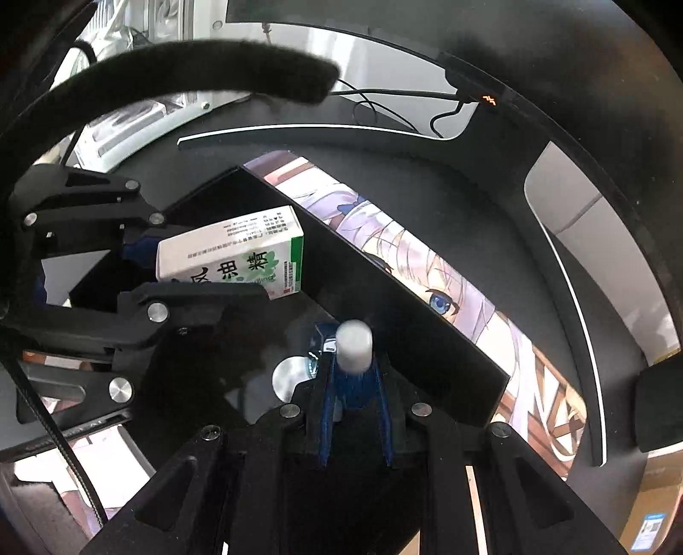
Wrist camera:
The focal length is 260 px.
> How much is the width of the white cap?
14 mm
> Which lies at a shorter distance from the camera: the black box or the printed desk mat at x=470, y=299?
the black box
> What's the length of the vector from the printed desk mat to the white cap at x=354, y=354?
144 mm
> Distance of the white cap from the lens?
97 mm
